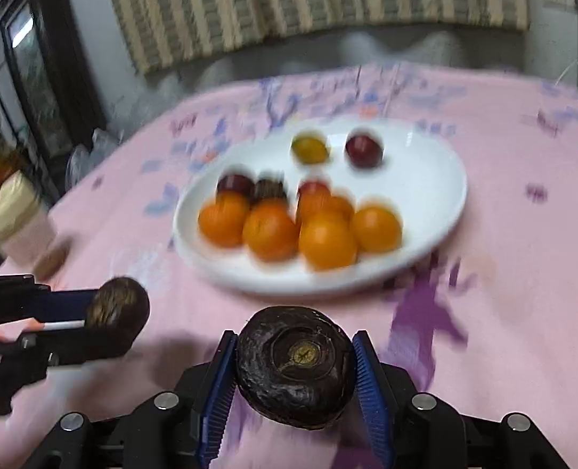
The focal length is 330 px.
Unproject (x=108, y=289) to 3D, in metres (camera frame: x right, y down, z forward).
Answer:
(-0.092, 0.027, 0.148)

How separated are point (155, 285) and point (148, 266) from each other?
0.032 metres

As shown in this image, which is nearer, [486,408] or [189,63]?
[486,408]

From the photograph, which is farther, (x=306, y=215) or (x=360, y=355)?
(x=306, y=215)

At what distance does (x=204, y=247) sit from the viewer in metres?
0.265

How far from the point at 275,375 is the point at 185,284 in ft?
0.580

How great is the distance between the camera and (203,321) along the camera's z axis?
22.4 cm

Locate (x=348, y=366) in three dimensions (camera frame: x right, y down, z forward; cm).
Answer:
(2.0, 4.4, 10.3)

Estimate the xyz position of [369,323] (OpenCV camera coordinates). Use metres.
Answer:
(0.050, 0.055, 0.193)

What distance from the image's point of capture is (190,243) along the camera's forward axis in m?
0.258

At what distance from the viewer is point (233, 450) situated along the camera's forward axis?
0.150 metres

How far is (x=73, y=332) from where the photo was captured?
0.118 metres

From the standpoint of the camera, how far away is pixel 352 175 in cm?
32.1

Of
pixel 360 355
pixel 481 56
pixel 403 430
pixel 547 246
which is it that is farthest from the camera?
pixel 481 56

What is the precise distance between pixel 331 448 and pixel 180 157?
445mm

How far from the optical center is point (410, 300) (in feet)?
0.648

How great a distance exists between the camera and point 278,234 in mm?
227

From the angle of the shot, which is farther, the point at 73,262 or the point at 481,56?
the point at 481,56

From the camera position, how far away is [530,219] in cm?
22.0

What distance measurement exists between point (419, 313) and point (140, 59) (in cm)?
140.5

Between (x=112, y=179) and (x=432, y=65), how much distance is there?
95.1 centimetres

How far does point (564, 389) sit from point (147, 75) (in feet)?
5.217

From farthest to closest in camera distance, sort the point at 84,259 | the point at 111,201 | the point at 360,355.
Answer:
the point at 111,201 > the point at 84,259 > the point at 360,355
